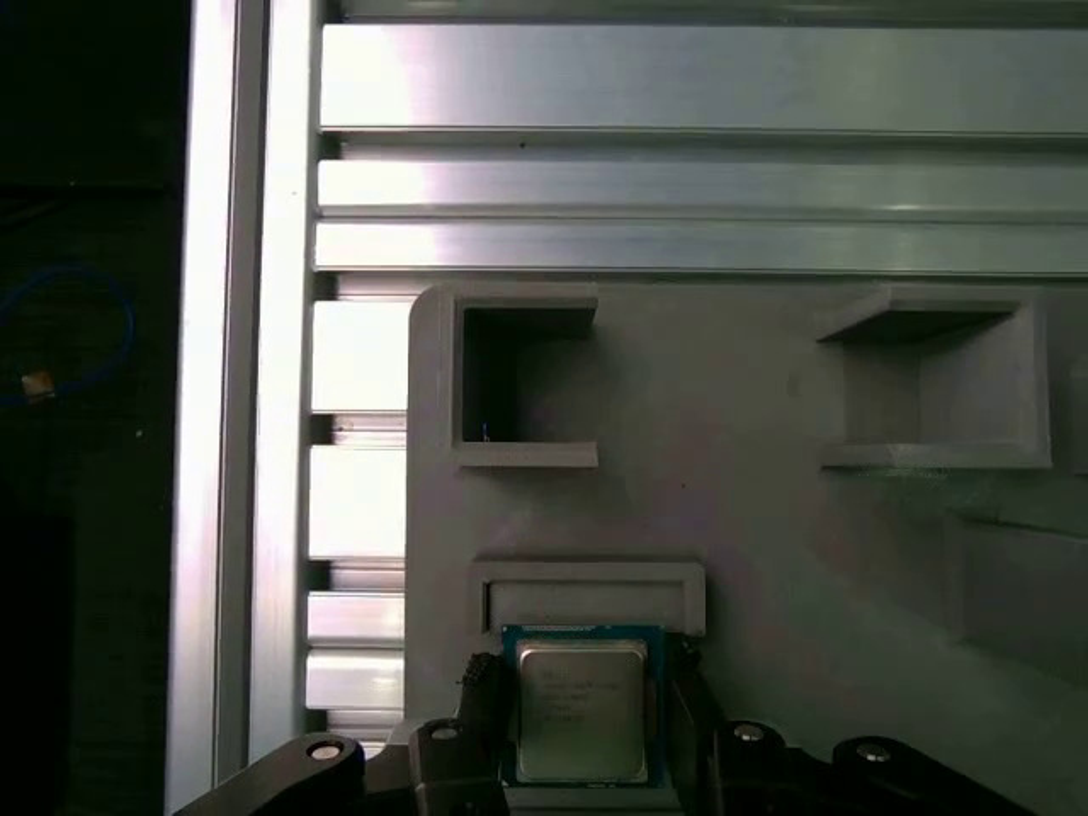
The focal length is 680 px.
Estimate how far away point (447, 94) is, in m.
0.190
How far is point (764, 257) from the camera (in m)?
0.187
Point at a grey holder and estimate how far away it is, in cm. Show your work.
Location: (942, 361)
Edges: (845, 377), (1046, 377)
Apparent size = 1046 − 845 = 201 px
Physical size ≈ 4.6 cm
Depth = focal length × physical size ÷ apparent size = 680 × 4.6 ÷ 201 = 15.6 cm
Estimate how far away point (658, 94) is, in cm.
18.9
